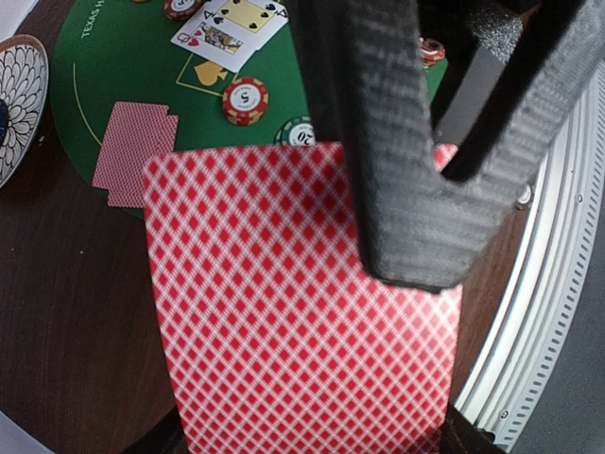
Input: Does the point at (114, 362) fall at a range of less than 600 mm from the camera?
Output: Yes
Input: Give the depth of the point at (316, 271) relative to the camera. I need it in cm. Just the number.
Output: 6.1
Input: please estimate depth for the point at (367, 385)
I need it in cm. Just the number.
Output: 6.2
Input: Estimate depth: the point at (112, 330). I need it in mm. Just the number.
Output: 258
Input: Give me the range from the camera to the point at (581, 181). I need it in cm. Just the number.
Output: 29.7
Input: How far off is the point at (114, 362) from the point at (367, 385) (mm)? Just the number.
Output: 298
